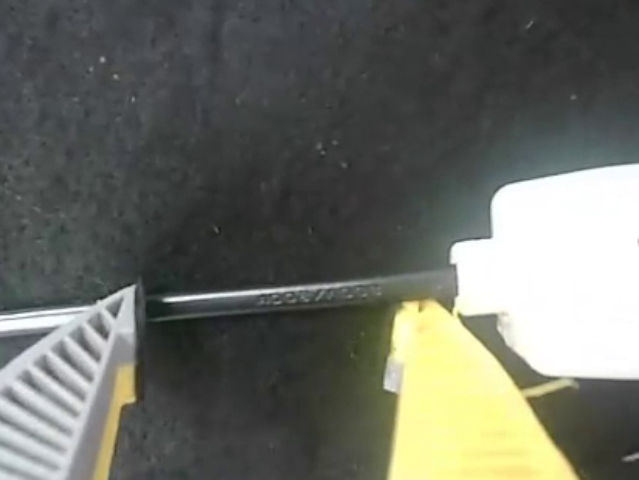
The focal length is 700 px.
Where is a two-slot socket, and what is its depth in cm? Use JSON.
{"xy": [604, 267], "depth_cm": 9.8}
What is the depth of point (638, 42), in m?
0.111
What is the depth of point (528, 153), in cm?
11.5
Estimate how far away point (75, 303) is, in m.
0.124
